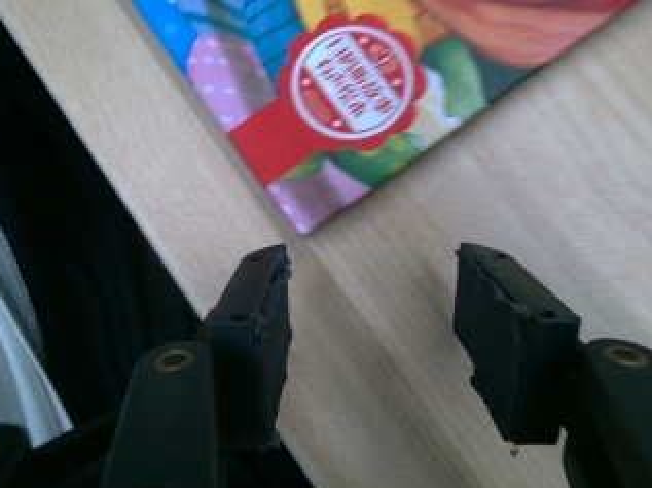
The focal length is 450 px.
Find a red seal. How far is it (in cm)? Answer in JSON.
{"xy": [350, 77], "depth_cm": 10.7}
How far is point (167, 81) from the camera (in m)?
0.126
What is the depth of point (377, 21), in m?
0.109
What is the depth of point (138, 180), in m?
0.123
